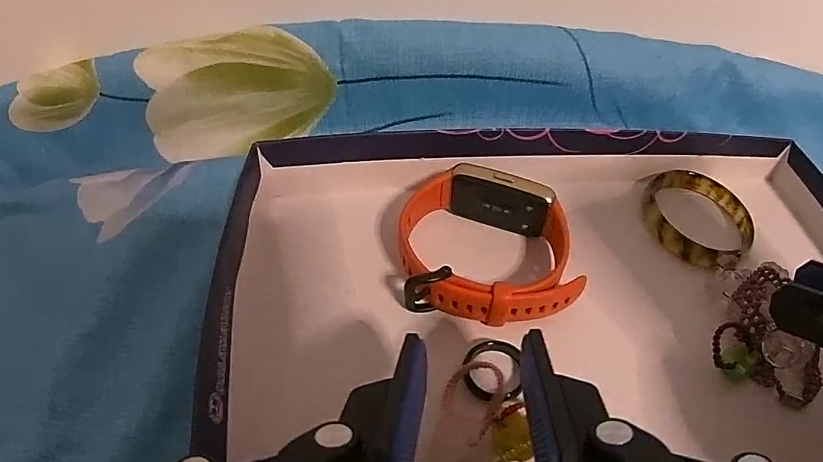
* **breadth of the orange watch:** 6.4 cm
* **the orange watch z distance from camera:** 18.7 cm
